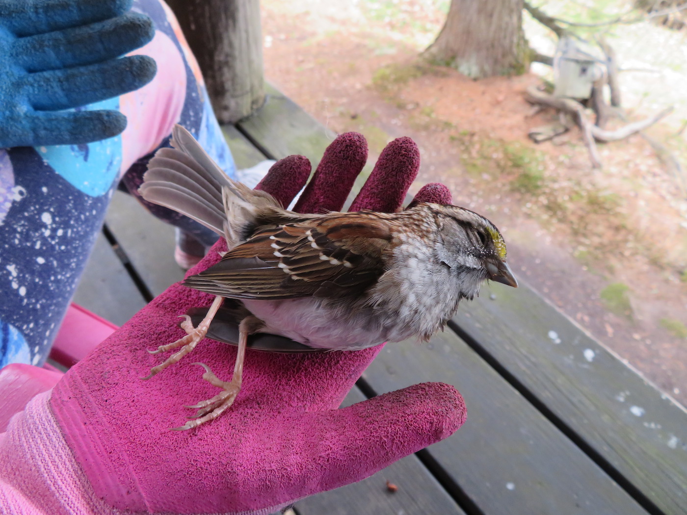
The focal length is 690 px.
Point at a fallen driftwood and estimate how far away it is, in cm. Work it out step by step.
Location: (584, 123)
Edges: (525, 98), (654, 123)
Size in the image = sqrt((654 - 525)**2 + (123 - 98)**2) = 131 px
Physical size ~ 65.3 cm
Depth = focal length * physical size / size in the image = 690 * 65.3 / 131 = 343.9 cm
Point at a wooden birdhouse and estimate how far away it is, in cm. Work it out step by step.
Location: (575, 70)
Edges: (568, 38), (580, 98)
Size in the image = sqrt((580 - 568)**2 + (98 - 38)**2) = 61 px
Physical size ~ 32.2 cm
Depth = focal length * physical size / size in the image = 690 * 32.2 / 61 = 364.2 cm
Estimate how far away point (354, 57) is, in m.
3.883
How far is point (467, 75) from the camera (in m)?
3.991
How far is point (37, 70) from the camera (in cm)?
124.5
